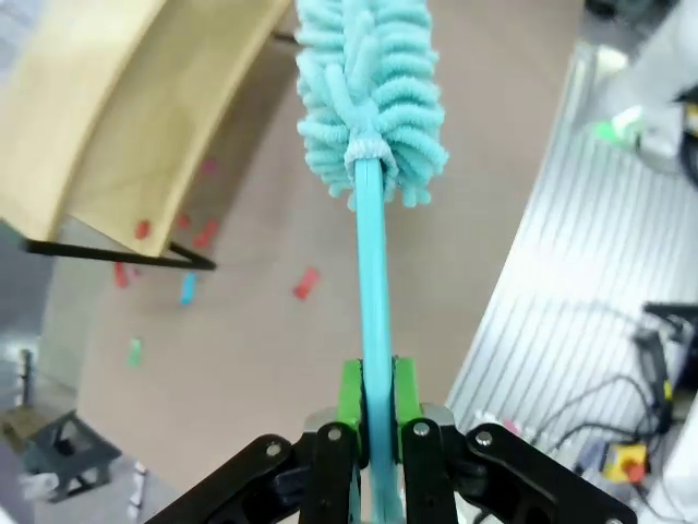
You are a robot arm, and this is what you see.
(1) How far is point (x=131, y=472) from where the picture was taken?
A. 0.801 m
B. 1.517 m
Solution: B. 1.517 m
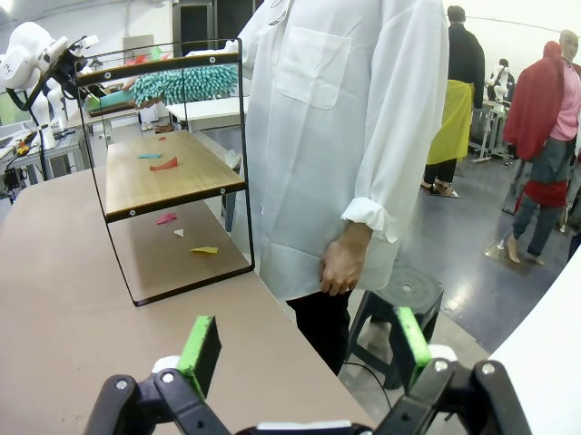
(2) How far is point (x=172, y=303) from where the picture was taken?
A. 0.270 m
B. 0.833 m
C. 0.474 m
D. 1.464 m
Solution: C. 0.474 m
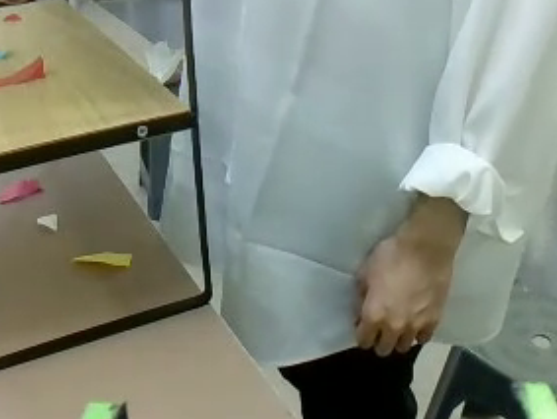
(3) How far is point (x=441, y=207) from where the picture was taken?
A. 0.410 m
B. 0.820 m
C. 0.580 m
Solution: C. 0.580 m
